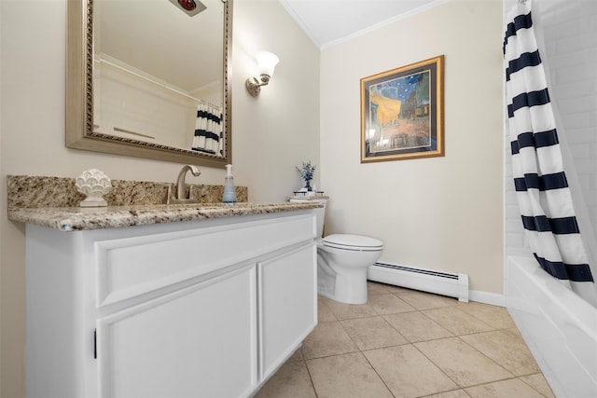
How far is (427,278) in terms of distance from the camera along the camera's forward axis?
193 centimetres

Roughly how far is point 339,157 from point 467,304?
164cm

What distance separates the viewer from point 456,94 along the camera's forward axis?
1878mm

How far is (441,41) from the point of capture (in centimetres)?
193

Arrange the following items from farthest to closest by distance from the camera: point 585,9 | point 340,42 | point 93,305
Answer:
point 340,42
point 585,9
point 93,305

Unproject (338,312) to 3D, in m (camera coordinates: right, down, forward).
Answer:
(0.28, 0.80, 1.66)

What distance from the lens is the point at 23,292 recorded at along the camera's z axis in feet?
2.38

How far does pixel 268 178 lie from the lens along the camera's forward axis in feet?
5.92

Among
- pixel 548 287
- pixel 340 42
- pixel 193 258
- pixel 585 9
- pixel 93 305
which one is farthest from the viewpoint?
pixel 340 42

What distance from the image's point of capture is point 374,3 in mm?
1964

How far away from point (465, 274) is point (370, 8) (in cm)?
233

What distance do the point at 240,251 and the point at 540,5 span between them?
2481 mm

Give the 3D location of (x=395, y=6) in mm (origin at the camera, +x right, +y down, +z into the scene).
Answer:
(822, -1636, 2004)

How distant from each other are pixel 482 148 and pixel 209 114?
1.96m

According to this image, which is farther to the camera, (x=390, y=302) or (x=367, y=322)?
(x=390, y=302)

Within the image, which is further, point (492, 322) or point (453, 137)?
point (453, 137)

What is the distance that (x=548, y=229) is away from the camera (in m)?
1.14

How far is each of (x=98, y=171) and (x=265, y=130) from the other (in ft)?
3.81

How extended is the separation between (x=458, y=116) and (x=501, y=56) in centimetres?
47

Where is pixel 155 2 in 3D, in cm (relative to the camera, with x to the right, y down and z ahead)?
(-66, -90, 108)

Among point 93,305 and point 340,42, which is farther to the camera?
point 340,42

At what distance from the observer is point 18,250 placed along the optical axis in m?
0.71

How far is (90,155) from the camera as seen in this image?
87 cm
